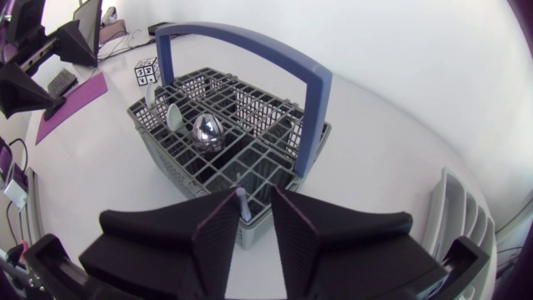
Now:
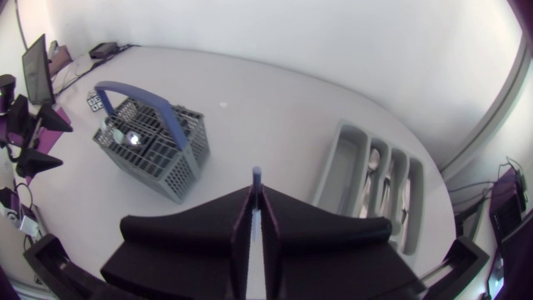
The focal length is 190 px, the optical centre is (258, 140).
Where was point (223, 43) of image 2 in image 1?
[313, 50]
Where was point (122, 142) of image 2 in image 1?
[179, 131]
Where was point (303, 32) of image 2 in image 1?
[407, 58]
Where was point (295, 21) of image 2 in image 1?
[400, 44]
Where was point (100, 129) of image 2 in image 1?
[144, 100]
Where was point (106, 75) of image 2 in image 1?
hidden
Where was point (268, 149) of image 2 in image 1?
[374, 190]
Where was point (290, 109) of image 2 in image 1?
[391, 144]
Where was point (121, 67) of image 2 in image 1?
[183, 48]
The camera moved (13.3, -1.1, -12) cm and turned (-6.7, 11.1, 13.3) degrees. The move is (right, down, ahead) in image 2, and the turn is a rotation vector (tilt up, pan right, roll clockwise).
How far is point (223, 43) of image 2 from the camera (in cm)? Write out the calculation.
In image 1: (313, 50)
Lens distortion: too large to triangulate
Estimated depth ~ 67.7 cm
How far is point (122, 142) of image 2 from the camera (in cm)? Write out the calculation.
In image 1: (179, 131)
Lens distortion: too large to triangulate
Estimated depth ~ 28.6 cm
